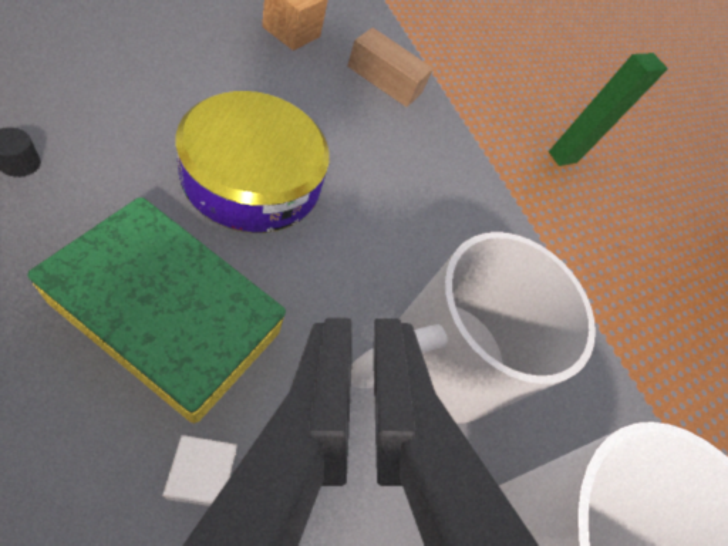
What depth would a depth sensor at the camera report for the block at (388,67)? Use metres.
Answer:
about 0.344 metres
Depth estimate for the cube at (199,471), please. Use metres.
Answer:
about 0.181 metres
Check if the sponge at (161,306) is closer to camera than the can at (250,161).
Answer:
yes
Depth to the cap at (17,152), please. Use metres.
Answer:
about 0.233 metres
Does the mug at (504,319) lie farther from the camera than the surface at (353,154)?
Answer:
no
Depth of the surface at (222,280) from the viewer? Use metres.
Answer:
about 0.216 metres
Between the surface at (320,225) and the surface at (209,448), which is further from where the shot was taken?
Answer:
the surface at (320,225)
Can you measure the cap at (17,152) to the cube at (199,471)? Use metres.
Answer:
about 0.186 metres
